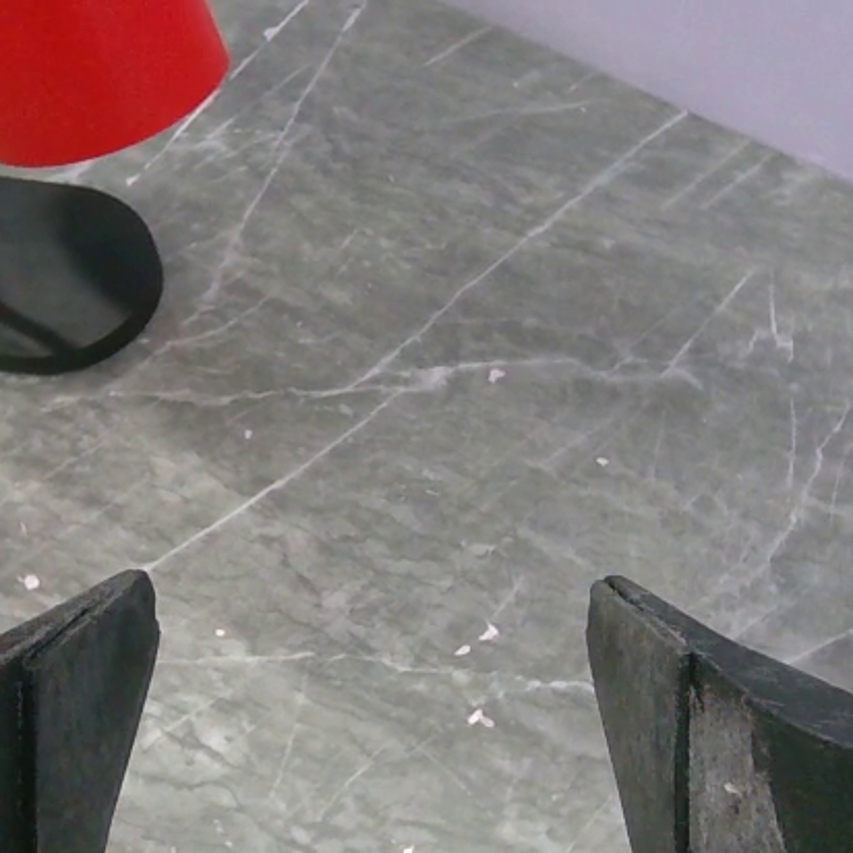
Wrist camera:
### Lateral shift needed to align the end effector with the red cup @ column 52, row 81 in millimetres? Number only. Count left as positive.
93

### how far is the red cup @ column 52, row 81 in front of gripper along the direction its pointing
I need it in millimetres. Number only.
145

